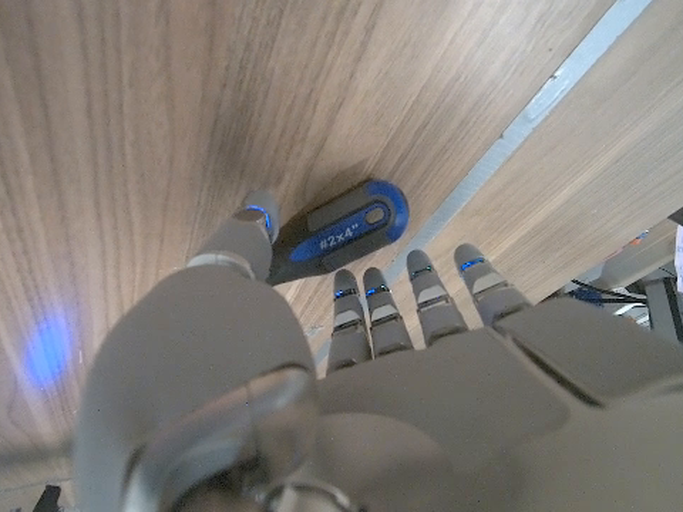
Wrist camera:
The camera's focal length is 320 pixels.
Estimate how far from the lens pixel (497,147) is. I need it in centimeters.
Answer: Approx. 19.3cm
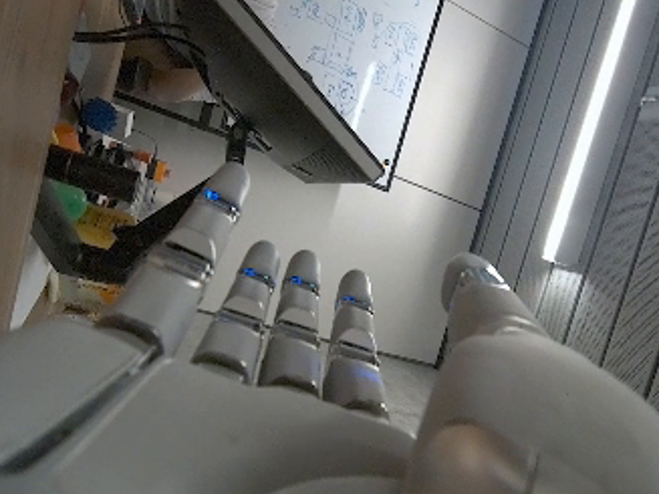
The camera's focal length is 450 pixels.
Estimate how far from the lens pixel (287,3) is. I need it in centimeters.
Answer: Approx. 194.1cm
